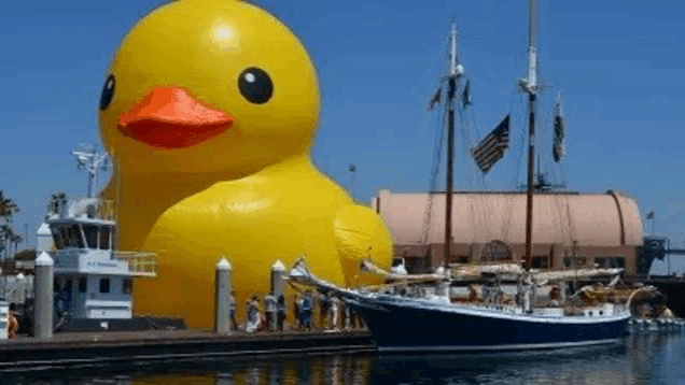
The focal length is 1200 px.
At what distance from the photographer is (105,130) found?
32.8m

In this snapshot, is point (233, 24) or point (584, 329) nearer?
point (233, 24)

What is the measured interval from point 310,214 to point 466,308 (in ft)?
18.8

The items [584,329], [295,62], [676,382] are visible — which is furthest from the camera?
[584,329]

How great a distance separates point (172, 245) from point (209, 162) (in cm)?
249

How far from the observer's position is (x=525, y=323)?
119 ft

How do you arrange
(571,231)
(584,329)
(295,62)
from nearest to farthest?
(295,62) → (584,329) → (571,231)

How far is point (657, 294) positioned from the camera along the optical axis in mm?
57719

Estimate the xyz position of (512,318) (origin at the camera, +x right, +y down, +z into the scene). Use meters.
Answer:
(5.03, 3.75, 35.69)

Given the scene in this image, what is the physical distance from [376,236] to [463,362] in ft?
13.9

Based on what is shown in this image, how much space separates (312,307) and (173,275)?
14.3 ft

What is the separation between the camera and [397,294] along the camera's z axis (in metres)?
35.6

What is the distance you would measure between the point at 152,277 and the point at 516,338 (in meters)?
11.5

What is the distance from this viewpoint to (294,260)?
103 ft

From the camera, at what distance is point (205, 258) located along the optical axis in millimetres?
30641

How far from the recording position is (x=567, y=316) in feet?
128

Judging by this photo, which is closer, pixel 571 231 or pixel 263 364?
pixel 263 364

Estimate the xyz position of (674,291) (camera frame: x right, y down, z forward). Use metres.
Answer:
(19.32, 5.79, 70.00)

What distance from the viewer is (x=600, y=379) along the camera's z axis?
93.3 feet

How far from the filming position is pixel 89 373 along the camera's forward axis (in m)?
25.4

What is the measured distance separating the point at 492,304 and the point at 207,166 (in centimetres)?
995

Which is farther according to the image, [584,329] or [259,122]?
[584,329]

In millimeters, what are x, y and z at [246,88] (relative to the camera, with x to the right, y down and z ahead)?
(-2532, -2730, 31609)
